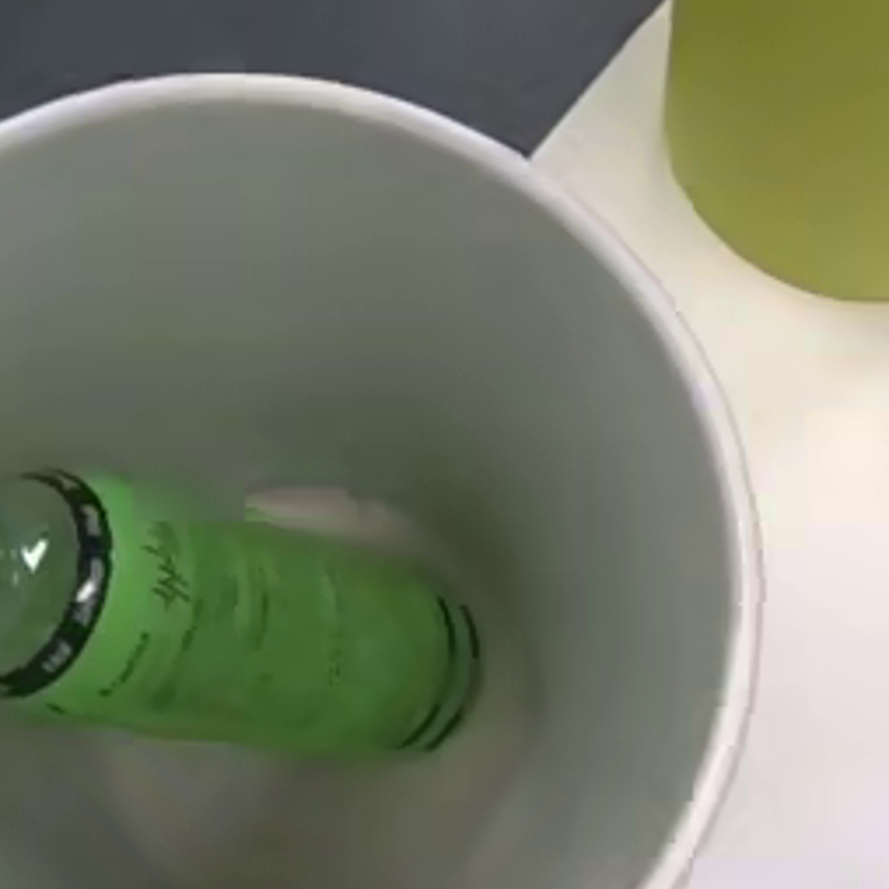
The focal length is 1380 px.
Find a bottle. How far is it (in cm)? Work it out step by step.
Pixel: (152, 610)
Edge pixels: (131, 727), (174, 496)
Size in the image = sqrt((174 - 131)^2 + (727 - 496)^2) = 235 px
Physical size ≈ 5.9 cm
Depth = focal length * physical size / size in the image = 1380 * 5.9 / 235 = 34.6 cm
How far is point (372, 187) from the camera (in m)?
0.299
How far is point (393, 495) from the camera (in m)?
0.470
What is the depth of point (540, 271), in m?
0.291
